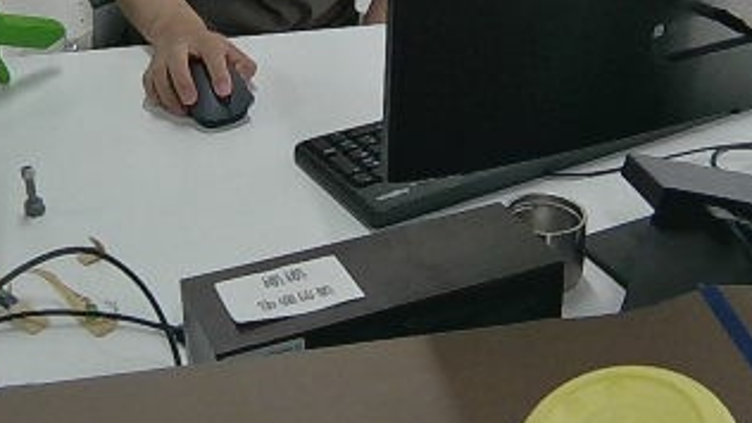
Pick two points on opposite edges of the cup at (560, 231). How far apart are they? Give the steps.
Real size ≈ 5.9 cm
Endpoints: (534, 193), (581, 262)
Size in the image = √((581 − 534)² + (262 − 193)²) = 83 px
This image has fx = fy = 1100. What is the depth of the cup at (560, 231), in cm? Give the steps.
Depth = focal length × real size / size in the image = 1100 × 5.9 / 83 = 78.2 cm
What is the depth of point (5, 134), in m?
1.024
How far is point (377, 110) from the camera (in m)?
1.042
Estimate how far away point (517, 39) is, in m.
0.629
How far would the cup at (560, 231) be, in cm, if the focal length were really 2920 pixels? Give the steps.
Depth = focal length × real size / size in the image = 2920 × 5.9 / 83 = 207.6 cm
